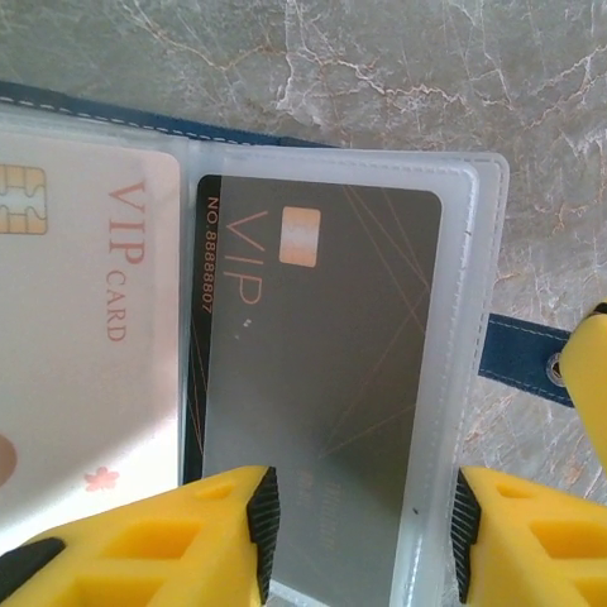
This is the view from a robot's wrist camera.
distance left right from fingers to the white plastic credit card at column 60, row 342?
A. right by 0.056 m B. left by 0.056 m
B.
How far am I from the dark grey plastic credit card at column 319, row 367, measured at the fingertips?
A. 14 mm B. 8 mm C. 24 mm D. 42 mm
C.
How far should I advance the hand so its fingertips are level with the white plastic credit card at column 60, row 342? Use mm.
9 mm
